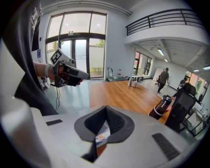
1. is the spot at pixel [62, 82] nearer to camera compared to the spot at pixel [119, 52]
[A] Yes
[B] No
A
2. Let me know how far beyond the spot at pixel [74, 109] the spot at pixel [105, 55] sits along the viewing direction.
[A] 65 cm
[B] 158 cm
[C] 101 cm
B
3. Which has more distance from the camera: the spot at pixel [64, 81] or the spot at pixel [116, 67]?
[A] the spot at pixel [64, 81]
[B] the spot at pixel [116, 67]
B
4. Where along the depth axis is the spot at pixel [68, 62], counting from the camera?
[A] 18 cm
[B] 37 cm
A
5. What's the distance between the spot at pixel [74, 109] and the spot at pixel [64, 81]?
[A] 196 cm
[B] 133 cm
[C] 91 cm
B
